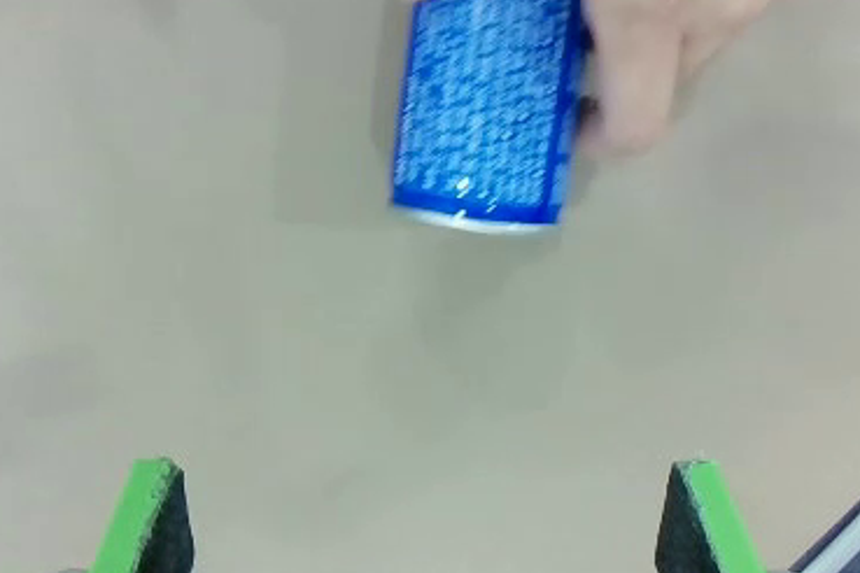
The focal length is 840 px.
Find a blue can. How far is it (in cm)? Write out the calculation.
Position in the image: (490, 101)
Endpoints: (409, 51), (580, 71)
Span in the image = sqrt((580 - 409)**2 + (71 - 51)**2) = 172 px
Actual span ~ 4.8 cm
Depth = focal length * actual span / span in the image = 840 * 4.8 / 172 = 23.4 cm
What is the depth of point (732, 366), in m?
0.310
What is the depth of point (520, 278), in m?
0.292
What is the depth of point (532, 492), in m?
0.311
